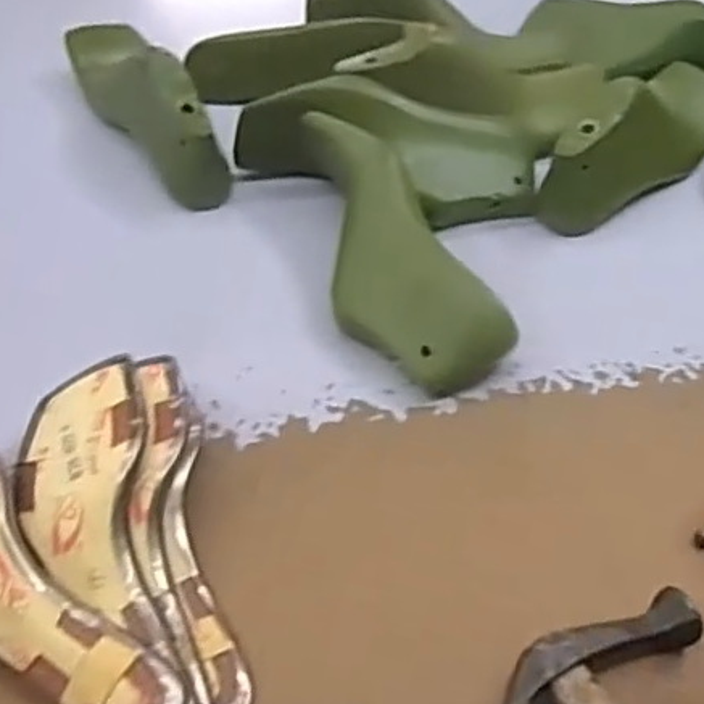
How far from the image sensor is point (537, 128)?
0.719 metres

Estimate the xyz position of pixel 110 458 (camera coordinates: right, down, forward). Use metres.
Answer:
(-0.125, 0.055, 0.464)

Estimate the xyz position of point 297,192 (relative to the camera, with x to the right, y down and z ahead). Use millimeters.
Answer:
(-43, -126, 713)

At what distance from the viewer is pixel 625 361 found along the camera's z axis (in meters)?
0.604

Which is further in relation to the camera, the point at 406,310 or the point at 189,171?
the point at 189,171

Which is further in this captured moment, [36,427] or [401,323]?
[401,323]

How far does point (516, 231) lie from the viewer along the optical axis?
683 mm

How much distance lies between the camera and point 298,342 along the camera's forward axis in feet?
1.986

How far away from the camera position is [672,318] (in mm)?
633

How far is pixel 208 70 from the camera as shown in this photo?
0.771m

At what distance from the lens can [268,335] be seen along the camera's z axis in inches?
23.93

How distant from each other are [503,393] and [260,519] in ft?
0.585

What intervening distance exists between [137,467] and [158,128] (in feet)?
1.009

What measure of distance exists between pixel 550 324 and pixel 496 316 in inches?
2.79

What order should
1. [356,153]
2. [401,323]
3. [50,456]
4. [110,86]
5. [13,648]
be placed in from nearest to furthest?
[13,648] < [50,456] < [401,323] < [356,153] < [110,86]

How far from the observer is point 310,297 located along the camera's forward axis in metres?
0.631

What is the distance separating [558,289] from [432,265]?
112mm

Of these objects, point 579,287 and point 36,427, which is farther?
point 579,287

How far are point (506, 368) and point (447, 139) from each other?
0.186 m

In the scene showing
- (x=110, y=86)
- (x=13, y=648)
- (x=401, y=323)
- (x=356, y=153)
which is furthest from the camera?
(x=110, y=86)

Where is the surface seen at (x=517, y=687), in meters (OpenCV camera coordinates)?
(0.078, 0.157, 0.420)

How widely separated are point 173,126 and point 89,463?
0.290 metres

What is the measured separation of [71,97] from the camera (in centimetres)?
80.0
